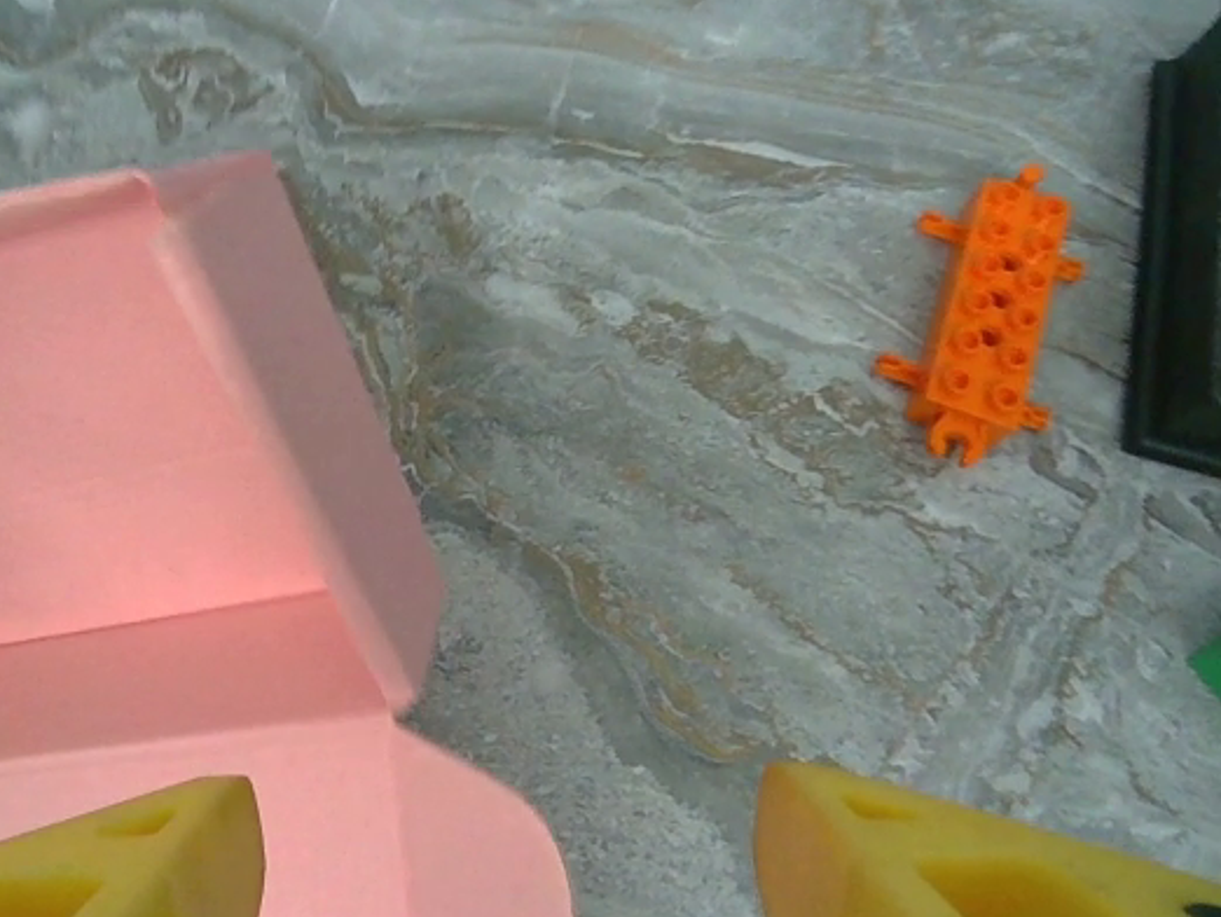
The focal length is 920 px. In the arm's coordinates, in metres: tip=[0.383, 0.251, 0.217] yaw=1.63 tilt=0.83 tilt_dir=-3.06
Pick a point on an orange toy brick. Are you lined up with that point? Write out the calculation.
Orange toy brick: pixel (988, 316)
Where the gripper would land if lowered vertically: (518, 825)
Offset right in the image ≈ 0.164 m
Offset up in the image ≈ 0.162 m
Image right, in the arm's axes = (cos(yaw), sin(yaw)) = (cos(1.63), sin(1.63)) = (-0.059, 0.998)
Image up, in the arm's axes = (-sin(yaw), cos(yaw)) = (-0.998, -0.059)
Move = offset right * image right + offset up * image up = 0.164 * (-0.059, 0.998) + 0.162 * (-0.998, -0.059) = (-0.171, 0.154) m
Target = tip + move = (0.383, 0.251) + (-0.171, 0.154) = (0.212, 0.405) m
Length of the move = sqrt((-0.171)^2 + 0.154^2) = 0.230 m
Lined up (within 0.02 m)? 0.230 >= 0.02, so no
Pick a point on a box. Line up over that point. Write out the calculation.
Box: pixel (52, 422)
Where the gripper would land if lowered vertically: (518, 825)
Offset right in the image ≈ -0.101 m
Offset up in the image ≈ 0.084 m
Image right, in the arm's axes = (cos(yaw), sin(yaw)) = (cos(1.63), sin(1.63)) = (-0.059, 0.998)
Image up, in the arm's axes = (-sin(yaw), cos(yaw)) = (-0.998, -0.059)
Move = offset right * image right + offset up * image up = -0.101 * (-0.059, 0.998) + 0.084 * (-0.998, -0.059) = (-0.078, -0.106) m
Target = tip + move = (0.383, 0.251) + (-0.078, -0.106) = (0.305, 0.145) m
Length of the move = sqrt((-0.078)^2 + (-0.106)^2) = 0.132 m
Lined up already (within 0.02 m)? 0.132 >= 0.02, so no
